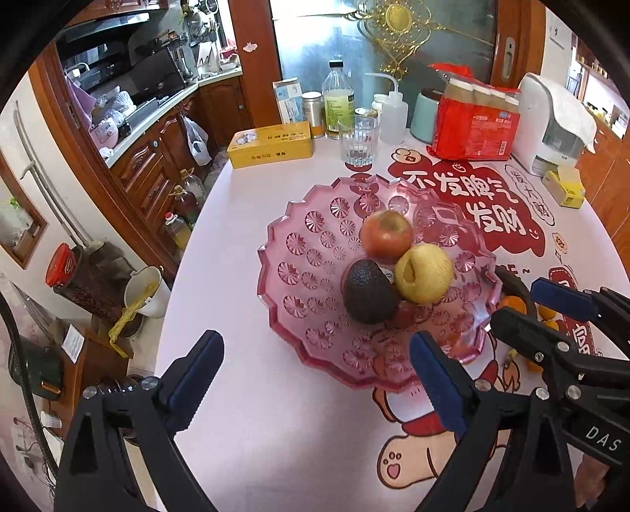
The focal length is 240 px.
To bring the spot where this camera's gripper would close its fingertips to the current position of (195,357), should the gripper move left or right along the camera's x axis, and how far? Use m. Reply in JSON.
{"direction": "left", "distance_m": 0.047}

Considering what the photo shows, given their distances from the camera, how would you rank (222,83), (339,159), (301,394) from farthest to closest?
1. (222,83)
2. (339,159)
3. (301,394)

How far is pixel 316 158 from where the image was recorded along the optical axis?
48.2 centimetres

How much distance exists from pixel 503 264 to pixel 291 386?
1.181ft

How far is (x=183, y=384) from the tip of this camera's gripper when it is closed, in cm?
7.6

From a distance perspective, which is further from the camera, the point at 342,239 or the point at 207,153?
the point at 207,153

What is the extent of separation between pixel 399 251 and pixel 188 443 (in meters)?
0.35

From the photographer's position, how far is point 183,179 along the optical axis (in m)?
1.32

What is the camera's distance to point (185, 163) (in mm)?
1389

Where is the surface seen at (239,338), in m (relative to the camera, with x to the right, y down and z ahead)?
(-0.091, 0.088, 0.280)

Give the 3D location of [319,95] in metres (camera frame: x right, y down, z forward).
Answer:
(0.015, -0.389, 0.451)

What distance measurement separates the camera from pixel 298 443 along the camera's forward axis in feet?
0.68

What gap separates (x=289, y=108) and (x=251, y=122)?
4.892 feet

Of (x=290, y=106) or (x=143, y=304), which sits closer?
(x=290, y=106)

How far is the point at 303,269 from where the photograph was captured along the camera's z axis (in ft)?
0.96

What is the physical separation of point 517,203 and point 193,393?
607 millimetres

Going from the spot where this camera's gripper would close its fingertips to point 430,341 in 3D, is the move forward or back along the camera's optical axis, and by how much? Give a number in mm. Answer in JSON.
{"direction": "back", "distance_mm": 35}

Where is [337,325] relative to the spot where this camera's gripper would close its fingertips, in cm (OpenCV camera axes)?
(2.6, 2.8, 12.8)

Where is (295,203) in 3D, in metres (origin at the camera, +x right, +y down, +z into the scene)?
(-0.023, -0.082, 0.302)

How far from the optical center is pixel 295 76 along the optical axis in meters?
0.47

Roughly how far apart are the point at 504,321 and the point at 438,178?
42.0cm

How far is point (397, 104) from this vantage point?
42.7 centimetres

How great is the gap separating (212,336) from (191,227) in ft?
4.74

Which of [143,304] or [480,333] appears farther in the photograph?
[143,304]

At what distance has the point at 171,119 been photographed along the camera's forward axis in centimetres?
116.5

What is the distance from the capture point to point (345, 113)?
1.509 feet

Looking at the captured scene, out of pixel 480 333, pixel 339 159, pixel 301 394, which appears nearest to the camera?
pixel 480 333
